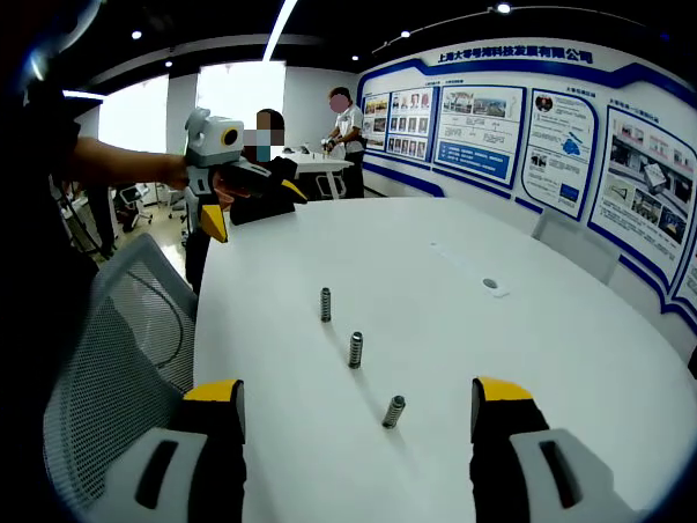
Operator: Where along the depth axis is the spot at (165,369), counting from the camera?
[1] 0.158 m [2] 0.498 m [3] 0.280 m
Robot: 3
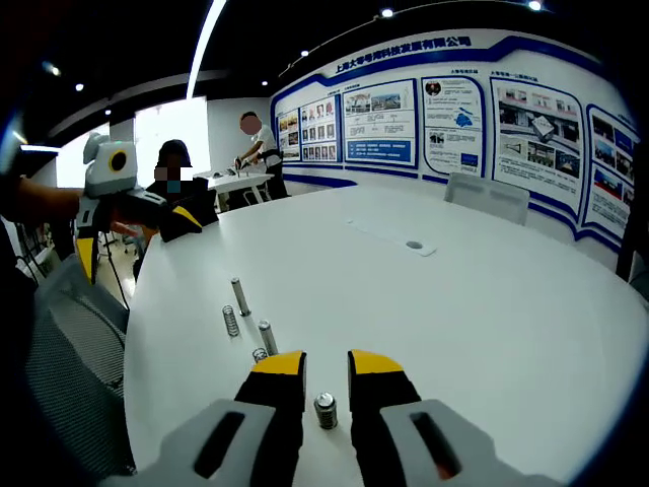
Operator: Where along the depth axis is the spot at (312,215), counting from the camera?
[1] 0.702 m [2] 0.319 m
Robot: 1
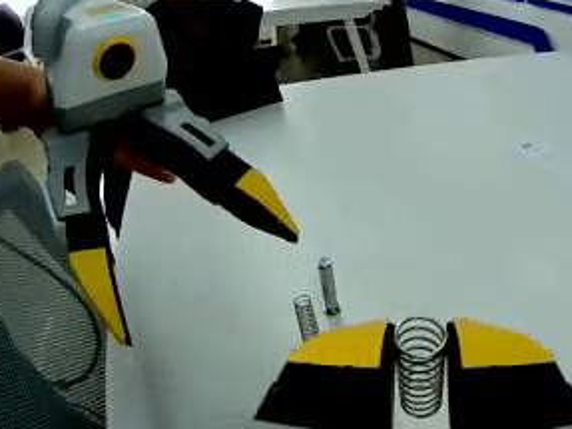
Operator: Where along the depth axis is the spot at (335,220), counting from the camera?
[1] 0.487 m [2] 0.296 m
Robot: 1
